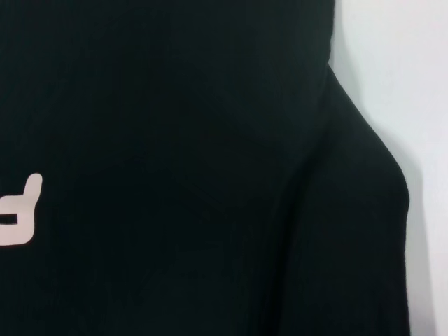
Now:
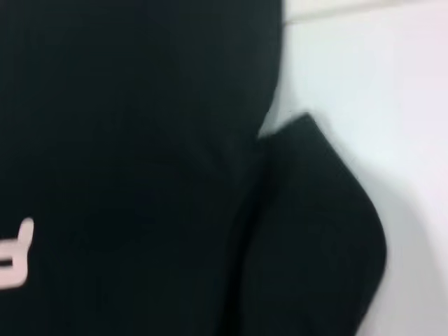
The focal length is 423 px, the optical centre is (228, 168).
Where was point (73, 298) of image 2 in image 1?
[85, 261]
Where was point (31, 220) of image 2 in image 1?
[39, 175]
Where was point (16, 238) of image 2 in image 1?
[21, 194]
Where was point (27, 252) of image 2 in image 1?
[34, 208]
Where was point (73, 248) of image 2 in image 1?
[86, 206]
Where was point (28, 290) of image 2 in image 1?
[35, 247]
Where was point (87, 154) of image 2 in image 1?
[104, 103]
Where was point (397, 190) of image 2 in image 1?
out of view
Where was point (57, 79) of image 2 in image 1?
[72, 19]
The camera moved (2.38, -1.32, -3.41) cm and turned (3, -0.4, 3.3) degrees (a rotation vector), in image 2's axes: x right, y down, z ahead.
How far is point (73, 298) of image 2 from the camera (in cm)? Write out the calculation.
Match in image 1: (85, 261)
Lens distortion: small
Corrected for the turn = (85, 261) rotated by (-3, 0.4, -3.3) degrees = (93, 292)
Disparity in x = 93 - 73 = 20 px
Pixels from centre = 93 - 228 = -135 px
Depth = (focal length * move right - pixels from centre * move ahead) / disparity = (423 * 2.38 - (-135) * (-3.41)) / 20 = (1006.74 - 460.35) / 20 = 546.39 / 20 = 27.3 cm
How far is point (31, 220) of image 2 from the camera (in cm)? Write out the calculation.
Match in image 1: (39, 175)
Lens distortion: small
Corrected for the turn = (39, 175) rotated by (-3, 0.4, -3.3) degrees = (43, 208)
Disparity in x = 43 - 31 = 12 px
Pixels from centre = 43 - 228 = -185 px
Depth = (focal length * move right - pixels from centre * move ahead) / disparity = (423 * 2.38 - (-185) * (-3.41)) / 12 = (1006.74 - 630.85) / 12 = 375.89 / 12 = 31.3 cm
